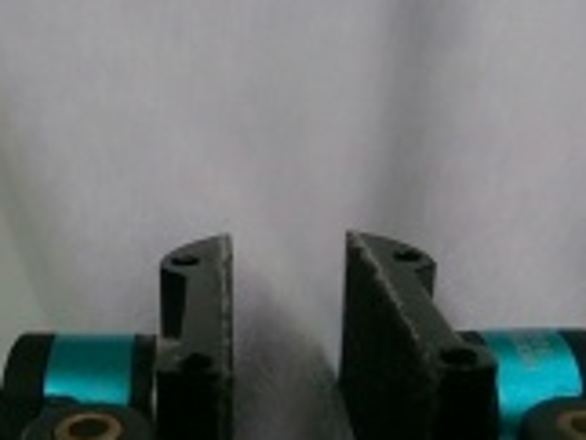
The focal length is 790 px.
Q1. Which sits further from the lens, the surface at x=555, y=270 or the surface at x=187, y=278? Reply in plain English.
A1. The farther one is the surface at x=555, y=270.

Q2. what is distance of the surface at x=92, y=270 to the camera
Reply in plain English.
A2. 13.3 cm from the camera.

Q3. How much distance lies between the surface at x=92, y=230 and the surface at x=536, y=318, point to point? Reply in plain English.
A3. It comes to 7.6 cm.

